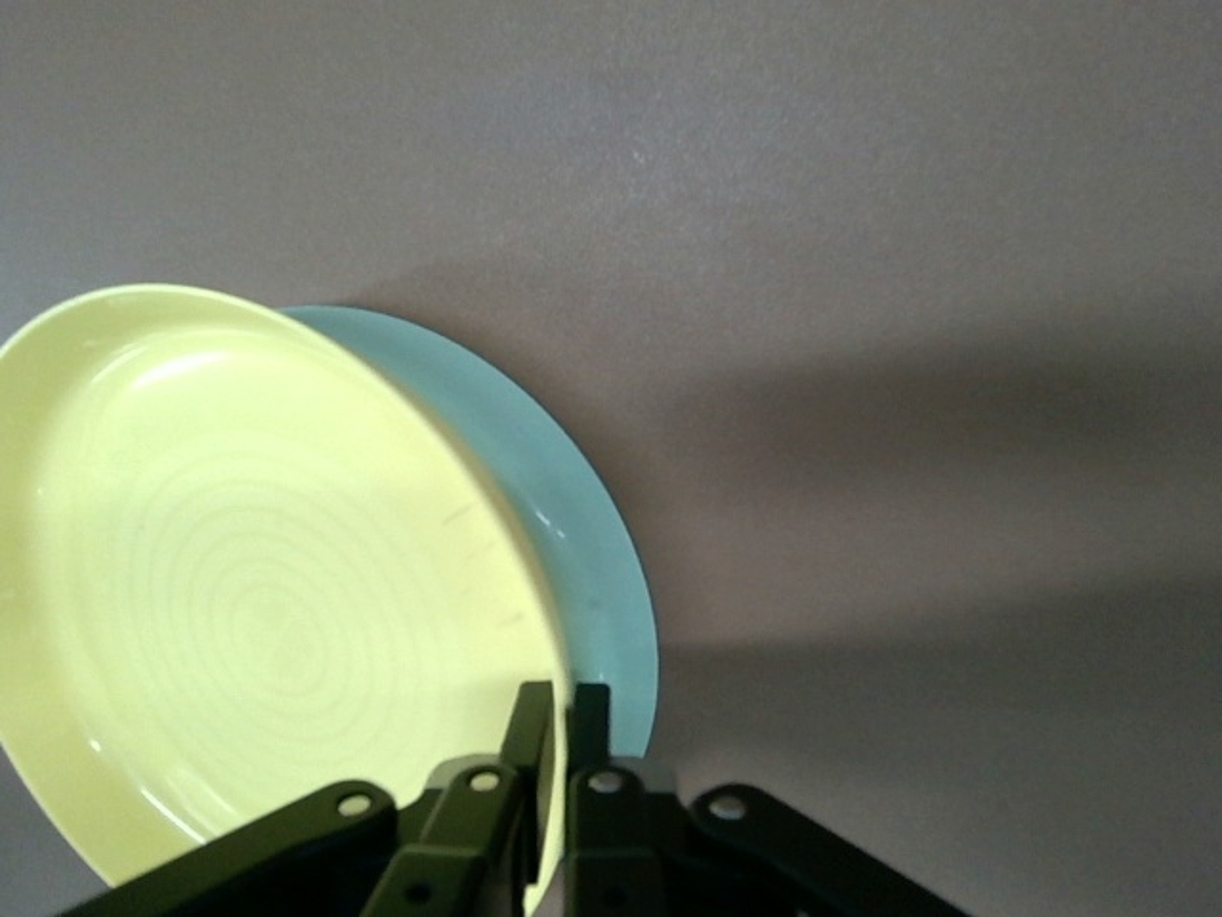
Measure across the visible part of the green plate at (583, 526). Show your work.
True size ~ 11.6 cm
Edges: (385, 316), (658, 682)
Size in pixels = sqrt((658 - 385)**2 + (682 - 316)**2) = 457 px
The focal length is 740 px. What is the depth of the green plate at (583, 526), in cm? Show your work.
Depth = focal length * true size / size in pixels = 740 * 11.6 / 457 = 18.8 cm
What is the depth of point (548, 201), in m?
0.168
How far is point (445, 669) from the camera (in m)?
0.185
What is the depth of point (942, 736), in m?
0.167
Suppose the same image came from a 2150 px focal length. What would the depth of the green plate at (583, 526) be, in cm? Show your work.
Depth = focal length * true size / size in pixels = 2150 * 11.6 / 457 = 54.6 cm
